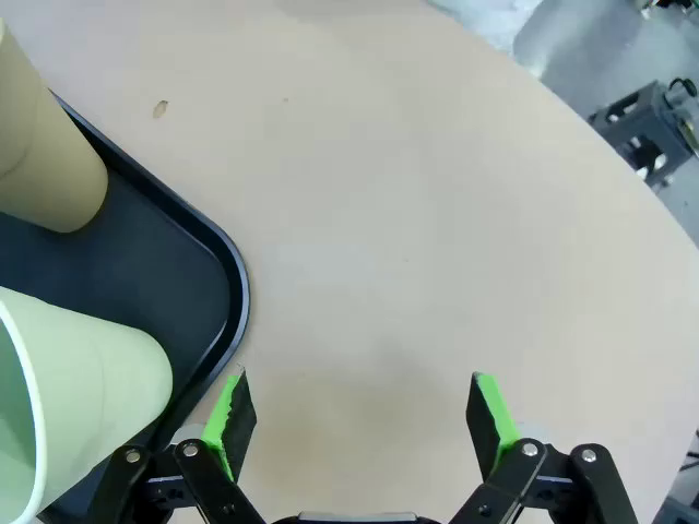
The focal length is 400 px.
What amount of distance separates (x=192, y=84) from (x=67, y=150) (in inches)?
4.83

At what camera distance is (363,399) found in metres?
0.247

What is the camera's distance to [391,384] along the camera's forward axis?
0.251m

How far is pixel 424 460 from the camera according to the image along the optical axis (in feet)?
0.803

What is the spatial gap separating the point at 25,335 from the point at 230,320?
6.13 inches

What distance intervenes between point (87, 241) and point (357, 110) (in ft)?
0.718

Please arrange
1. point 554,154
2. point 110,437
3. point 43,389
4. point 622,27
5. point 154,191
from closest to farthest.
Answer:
point 43,389 < point 110,437 < point 154,191 < point 554,154 < point 622,27

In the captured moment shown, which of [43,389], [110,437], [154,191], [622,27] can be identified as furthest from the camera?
[622,27]

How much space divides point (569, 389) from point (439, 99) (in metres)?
0.249

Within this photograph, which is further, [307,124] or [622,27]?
[622,27]

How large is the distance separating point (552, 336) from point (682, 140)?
1.354 metres

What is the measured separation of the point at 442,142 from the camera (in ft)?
0.932

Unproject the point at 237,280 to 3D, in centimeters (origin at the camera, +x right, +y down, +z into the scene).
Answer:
(-7.3, 0.5, 24.0)

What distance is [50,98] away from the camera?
15.5 centimetres

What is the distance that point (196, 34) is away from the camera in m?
0.274

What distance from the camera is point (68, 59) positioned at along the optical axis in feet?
0.840

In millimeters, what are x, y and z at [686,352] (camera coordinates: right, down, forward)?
(331, 80, 291)

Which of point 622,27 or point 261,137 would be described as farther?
point 622,27

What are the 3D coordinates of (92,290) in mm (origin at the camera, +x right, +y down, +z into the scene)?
(-180, 13, 231)

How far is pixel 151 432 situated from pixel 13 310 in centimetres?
16.4

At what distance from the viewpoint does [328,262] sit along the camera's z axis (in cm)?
25.8

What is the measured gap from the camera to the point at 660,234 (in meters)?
0.306

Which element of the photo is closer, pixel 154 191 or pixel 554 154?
pixel 154 191
